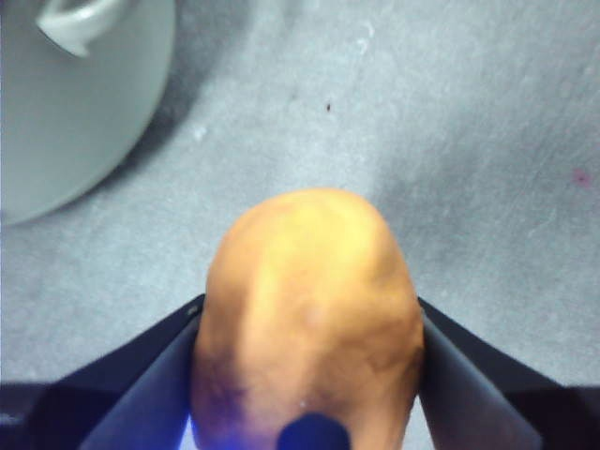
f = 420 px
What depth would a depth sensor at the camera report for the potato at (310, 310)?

approx. 9 cm

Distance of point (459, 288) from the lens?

approx. 26 cm

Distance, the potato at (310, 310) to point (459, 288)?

approx. 19 cm

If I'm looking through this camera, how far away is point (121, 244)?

approx. 28 cm

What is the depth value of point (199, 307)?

approx. 13 cm

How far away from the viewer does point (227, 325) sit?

approx. 10 cm

